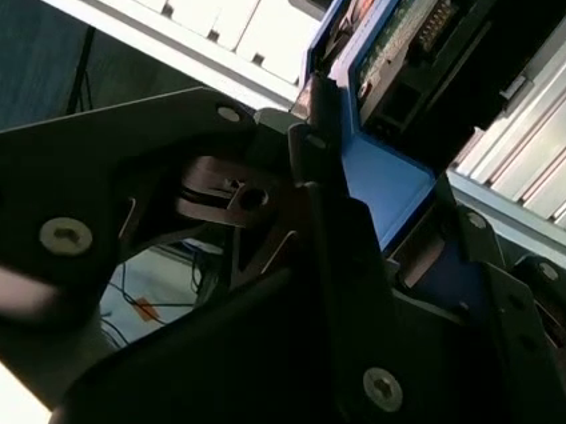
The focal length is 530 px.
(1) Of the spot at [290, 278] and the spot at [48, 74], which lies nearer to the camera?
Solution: the spot at [290, 278]
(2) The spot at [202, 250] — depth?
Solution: 1.33 m
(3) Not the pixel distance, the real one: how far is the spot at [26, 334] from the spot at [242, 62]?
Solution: 0.39 m
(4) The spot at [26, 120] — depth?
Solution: 1.43 m
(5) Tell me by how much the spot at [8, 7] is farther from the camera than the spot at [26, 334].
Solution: 1.19 m
